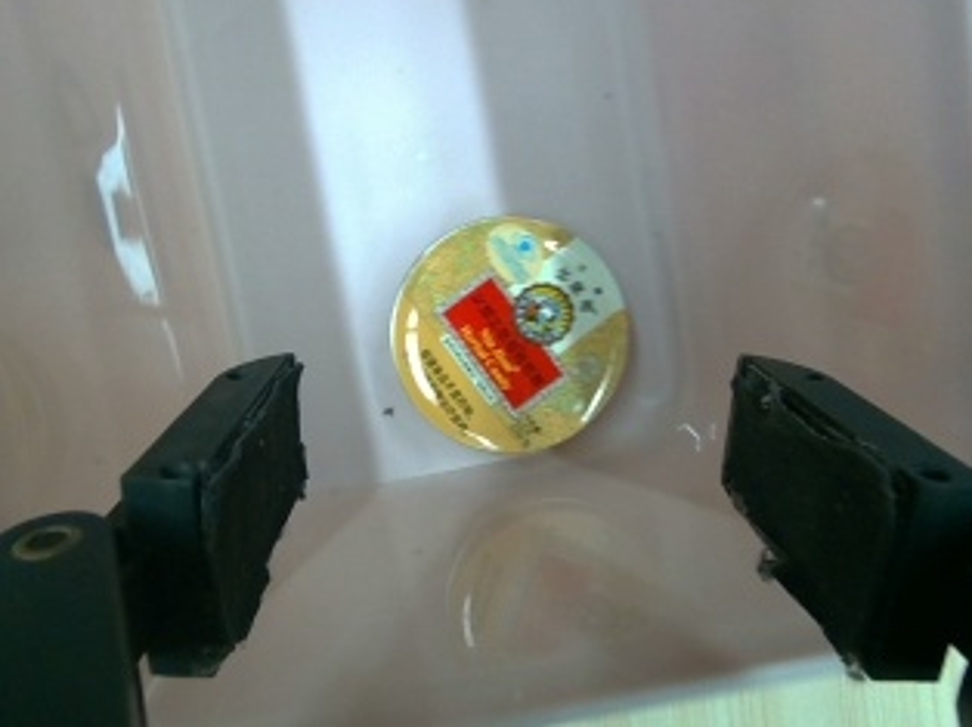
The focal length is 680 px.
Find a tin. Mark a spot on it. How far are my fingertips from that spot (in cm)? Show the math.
Where the fingertips would meet: pixel (507, 394), depth ~ 11.2 cm
Tin: pixel (512, 332), depth ~ 19.6 cm
Forward = object depth - fingertip depth = 19.6 - 11.2 = 8.4 cm
Right of the fingertips ~ 0.8 cm
Down from the fingertips ~ -1.3 cm
Straight-line distance = sqrt(forward**2 + right**2 + down**2) = sqrt(8.4**2 + 0.8**2 + (-1.3)**2) = 8.5 cm
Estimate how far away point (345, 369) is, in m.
0.219
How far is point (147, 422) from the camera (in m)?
0.219
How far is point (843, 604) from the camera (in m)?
0.076
